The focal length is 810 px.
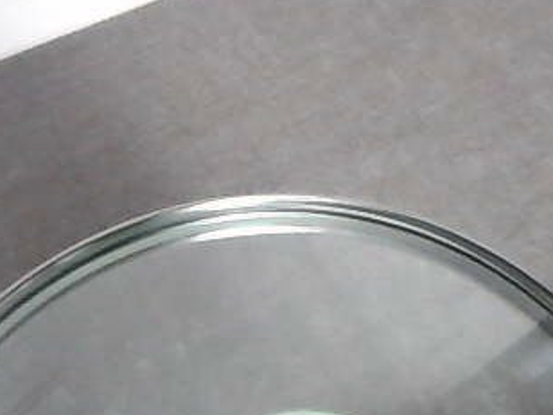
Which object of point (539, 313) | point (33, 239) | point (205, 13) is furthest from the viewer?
point (205, 13)

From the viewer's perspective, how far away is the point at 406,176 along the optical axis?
18.28 inches

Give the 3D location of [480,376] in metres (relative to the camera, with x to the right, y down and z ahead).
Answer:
(0.101, 0.083, 0.393)

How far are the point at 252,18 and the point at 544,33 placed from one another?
0.184 metres

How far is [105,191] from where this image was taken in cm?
45.3

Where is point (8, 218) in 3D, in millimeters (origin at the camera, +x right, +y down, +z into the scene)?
(-142, 6, 442)

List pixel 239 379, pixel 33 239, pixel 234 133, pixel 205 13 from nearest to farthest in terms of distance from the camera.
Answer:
pixel 239 379 < pixel 33 239 < pixel 234 133 < pixel 205 13

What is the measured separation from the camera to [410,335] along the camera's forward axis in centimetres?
40.5

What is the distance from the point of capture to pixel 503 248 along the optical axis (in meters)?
0.442

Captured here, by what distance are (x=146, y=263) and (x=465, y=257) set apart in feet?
0.225

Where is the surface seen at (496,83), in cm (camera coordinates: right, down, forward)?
(13.4, -7.5, 50.1)

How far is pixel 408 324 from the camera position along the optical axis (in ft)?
1.339

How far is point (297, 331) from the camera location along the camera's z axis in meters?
0.408

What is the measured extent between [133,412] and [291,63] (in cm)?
23.0

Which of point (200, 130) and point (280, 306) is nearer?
point (280, 306)

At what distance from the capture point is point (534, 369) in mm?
392

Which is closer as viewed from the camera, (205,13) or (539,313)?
(539,313)

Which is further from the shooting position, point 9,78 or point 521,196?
point 9,78

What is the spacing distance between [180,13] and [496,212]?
0.748 ft

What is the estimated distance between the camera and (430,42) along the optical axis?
51.6 cm

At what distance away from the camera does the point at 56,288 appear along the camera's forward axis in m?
0.165

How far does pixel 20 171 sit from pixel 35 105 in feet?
0.147

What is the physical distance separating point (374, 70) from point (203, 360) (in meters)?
0.210
